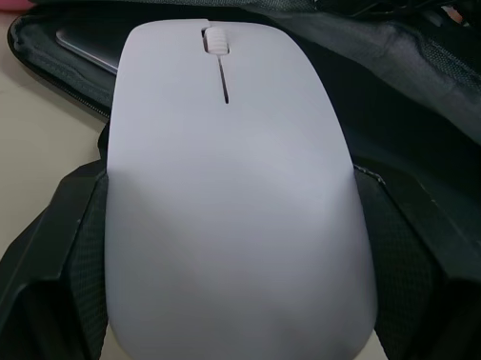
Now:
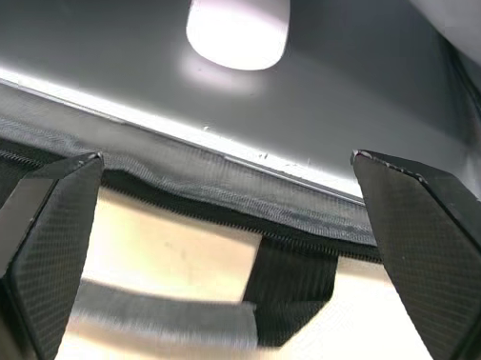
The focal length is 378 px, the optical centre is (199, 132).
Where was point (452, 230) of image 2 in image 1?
on the gripper
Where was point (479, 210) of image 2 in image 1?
on the gripper
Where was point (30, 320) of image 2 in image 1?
on the gripper
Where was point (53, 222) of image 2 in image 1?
on the gripper
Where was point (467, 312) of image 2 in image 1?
on the gripper
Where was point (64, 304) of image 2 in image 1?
on the gripper
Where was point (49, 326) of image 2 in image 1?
on the gripper
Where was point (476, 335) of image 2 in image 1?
on the gripper
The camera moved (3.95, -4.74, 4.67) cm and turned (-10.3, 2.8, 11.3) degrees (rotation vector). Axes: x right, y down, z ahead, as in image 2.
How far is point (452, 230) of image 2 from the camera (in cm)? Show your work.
Match in image 1: it moves with the camera, so can't triangulate
Depth by eye ≈ 6.5 cm
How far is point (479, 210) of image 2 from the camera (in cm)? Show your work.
Match in image 1: it moves with the camera, so can't triangulate
Depth by eye ≈ 6.8 cm
